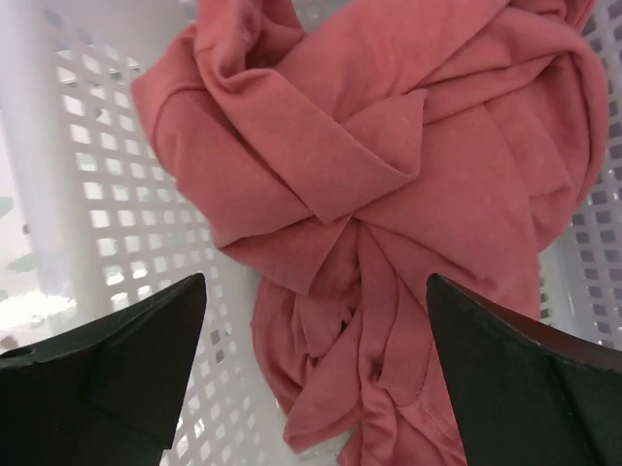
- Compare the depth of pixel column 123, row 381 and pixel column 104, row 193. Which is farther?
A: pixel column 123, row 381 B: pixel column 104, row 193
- B
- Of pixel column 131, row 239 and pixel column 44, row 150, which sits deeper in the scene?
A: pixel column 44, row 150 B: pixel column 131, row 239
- B
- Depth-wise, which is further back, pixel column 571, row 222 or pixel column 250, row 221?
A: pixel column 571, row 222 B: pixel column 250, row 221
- A
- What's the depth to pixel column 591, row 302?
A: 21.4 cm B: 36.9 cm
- A
